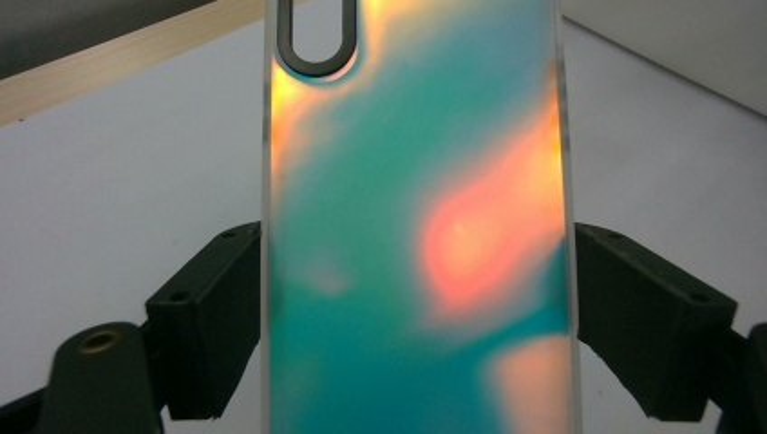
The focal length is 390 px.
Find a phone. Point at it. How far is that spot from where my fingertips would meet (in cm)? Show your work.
Where the fingertips would meet: pixel (416, 243), depth: about 11.4 cm
Phone: pixel (416, 339), depth: about 7.7 cm
Forward = object depth - fingertip depth = 7.7 - 11.4 = -3.7 cm
Right of the fingertips: about -0.3 cm
Down from the fingertips: about 1.7 cm
Total distance = sqrt(forward^2 + right^2 + down^2) = sqrt((-3.7)^2 + (-0.3)^2 + 1.7^2) = 4.1 cm
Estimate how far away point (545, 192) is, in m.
0.080
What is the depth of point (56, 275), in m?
0.201
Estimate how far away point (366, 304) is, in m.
0.077
